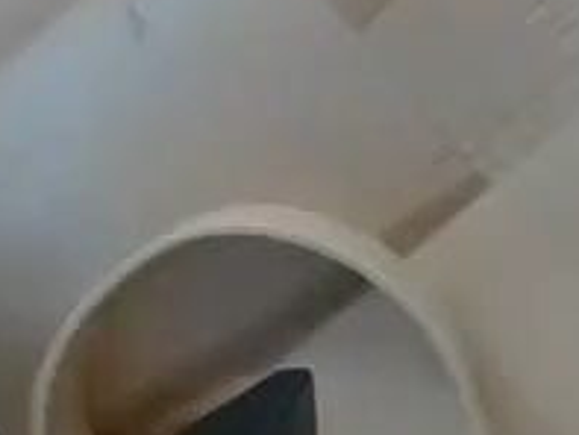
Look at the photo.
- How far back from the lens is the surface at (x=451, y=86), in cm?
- Roughly 13.0 cm
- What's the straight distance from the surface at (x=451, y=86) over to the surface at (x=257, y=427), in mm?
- Roughly 62 mm
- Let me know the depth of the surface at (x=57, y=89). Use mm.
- Roughly 140 mm
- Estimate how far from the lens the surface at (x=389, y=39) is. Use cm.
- Roughly 13.0 cm
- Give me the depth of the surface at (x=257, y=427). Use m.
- Roughly 0.088 m
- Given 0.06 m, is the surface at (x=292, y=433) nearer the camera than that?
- No
